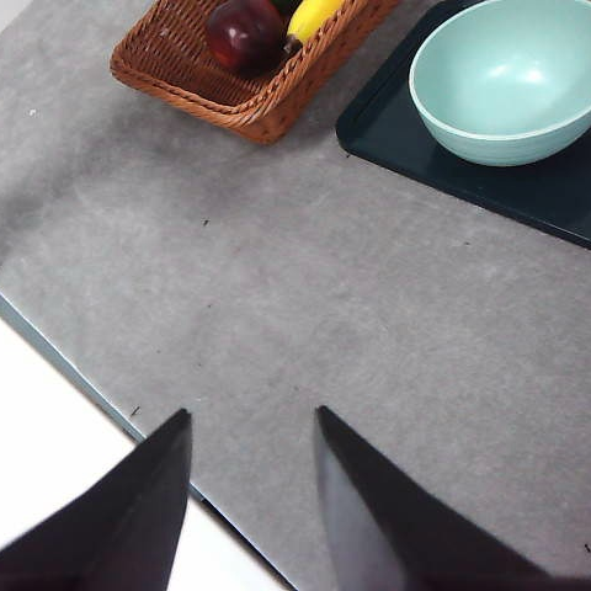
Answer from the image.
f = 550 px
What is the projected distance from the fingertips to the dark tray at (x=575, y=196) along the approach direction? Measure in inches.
It's 9.3 inches.

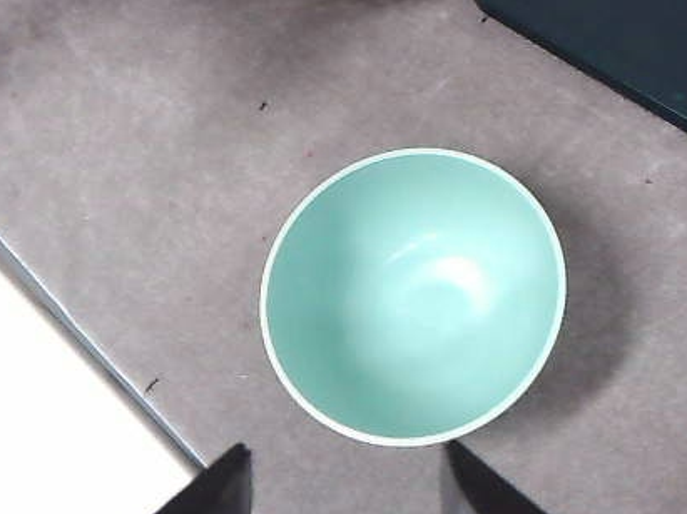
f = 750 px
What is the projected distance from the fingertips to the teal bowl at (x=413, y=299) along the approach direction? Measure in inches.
It's 8.2 inches.

